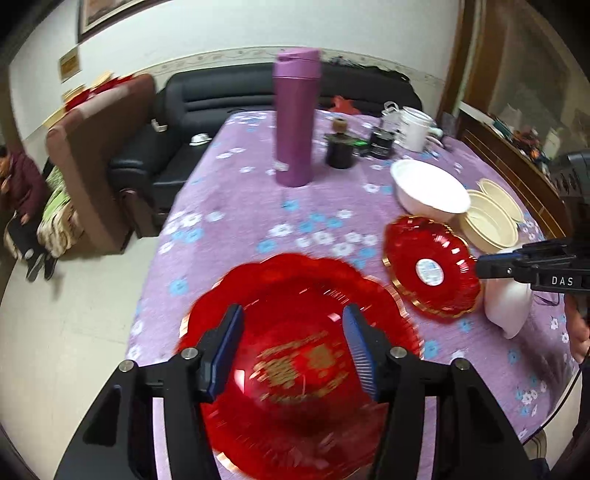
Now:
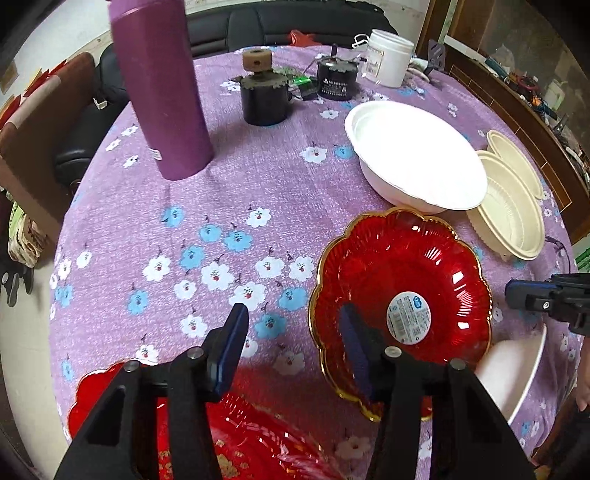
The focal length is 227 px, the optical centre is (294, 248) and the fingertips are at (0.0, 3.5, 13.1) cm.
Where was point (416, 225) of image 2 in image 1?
[430, 225]
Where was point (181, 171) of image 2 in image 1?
[295, 181]
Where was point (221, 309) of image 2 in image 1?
[327, 253]
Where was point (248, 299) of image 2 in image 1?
[343, 250]
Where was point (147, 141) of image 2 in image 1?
[276, 157]
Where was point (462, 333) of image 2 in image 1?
[462, 283]
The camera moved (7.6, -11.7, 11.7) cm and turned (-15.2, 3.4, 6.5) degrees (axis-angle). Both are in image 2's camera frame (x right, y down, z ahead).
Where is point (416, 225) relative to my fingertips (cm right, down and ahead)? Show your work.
Same point in image 1: (430, 225)
Lens distortion: too large to triangulate
Depth by eye ≈ 17.4 cm
Right of the camera ≈ 10.5 cm
Down from the camera ≈ -2.0 cm
From the fingertips = (right, down, depth) − fingertips = (10.5, -2.0, 17.4) − (0.0, 3.5, 13.1) = (10.5, -5.5, 4.3) cm
Would the fingertips close on that exact spot? no
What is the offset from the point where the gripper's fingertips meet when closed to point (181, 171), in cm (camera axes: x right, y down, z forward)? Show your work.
Same point in image 1: (295, 181)
Lens distortion: too large to triangulate
Depth by eye ≈ 19.7 cm
Right of the camera ≈ -11.2 cm
Down from the camera ≈ -7.7 cm
From the fingertips = (right, down, depth) − fingertips = (-11.2, -7.7, 19.7) − (0.0, 3.5, 13.1) = (-11.2, -11.2, 6.6) cm
Would the fingertips close on that exact spot? no
